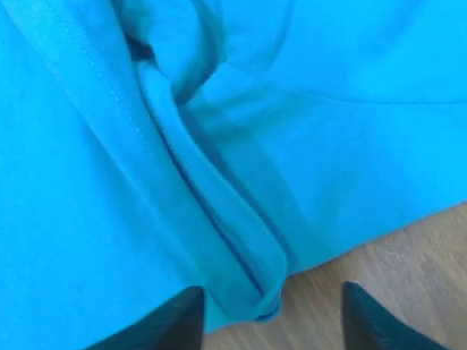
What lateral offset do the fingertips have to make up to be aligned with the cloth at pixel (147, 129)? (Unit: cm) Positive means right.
-4.4
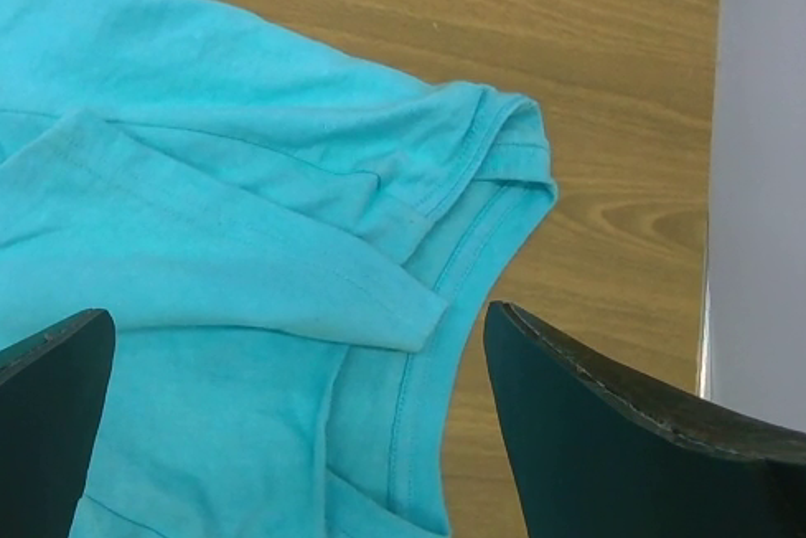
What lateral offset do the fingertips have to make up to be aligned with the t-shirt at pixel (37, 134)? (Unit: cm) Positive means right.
-10.2
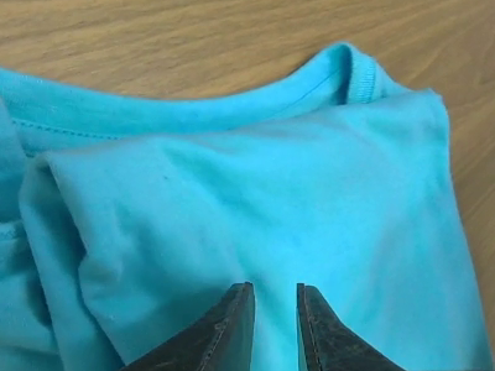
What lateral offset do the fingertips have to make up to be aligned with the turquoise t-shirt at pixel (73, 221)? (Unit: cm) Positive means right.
-5.4
